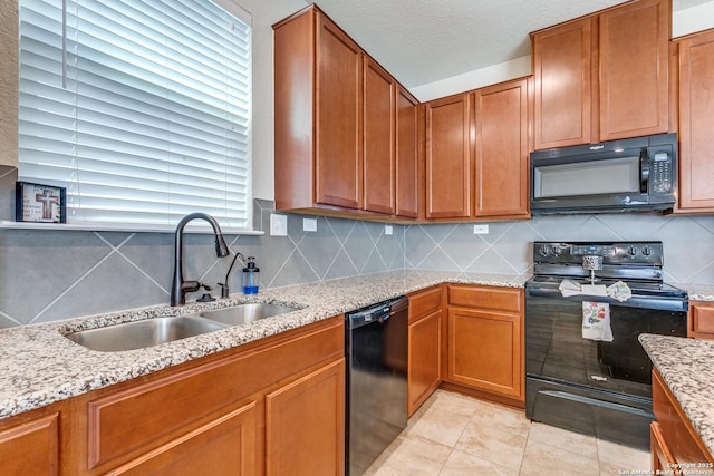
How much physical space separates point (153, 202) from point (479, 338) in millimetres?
2166

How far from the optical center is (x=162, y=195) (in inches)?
55.1

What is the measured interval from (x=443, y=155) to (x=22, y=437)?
8.91 ft

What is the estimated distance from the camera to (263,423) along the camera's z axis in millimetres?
1061

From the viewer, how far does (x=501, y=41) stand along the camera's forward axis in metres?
2.41

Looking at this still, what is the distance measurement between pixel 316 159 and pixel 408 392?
1.49 meters

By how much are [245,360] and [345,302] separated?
1.84 feet

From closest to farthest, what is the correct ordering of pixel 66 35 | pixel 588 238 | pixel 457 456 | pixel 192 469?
pixel 192 469
pixel 66 35
pixel 457 456
pixel 588 238

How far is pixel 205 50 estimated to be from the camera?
62.5 inches

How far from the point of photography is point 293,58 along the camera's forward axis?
1.77m

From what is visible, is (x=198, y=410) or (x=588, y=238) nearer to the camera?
(x=198, y=410)

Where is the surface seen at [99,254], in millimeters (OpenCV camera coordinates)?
(-950, 62, 1182)

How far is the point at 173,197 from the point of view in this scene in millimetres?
1442

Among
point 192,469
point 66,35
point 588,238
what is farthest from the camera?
point 588,238

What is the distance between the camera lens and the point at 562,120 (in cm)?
220

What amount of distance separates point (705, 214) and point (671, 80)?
0.87 metres

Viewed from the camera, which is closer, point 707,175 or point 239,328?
point 239,328

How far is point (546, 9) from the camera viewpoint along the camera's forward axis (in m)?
2.07

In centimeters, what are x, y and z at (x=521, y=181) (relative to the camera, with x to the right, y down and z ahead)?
(121, -42, 235)

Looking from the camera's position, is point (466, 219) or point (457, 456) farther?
point (466, 219)

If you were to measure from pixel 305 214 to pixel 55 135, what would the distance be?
1204mm

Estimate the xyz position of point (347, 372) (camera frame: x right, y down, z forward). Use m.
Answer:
(-0.04, 0.61, 1.44)

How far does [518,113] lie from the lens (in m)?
2.36
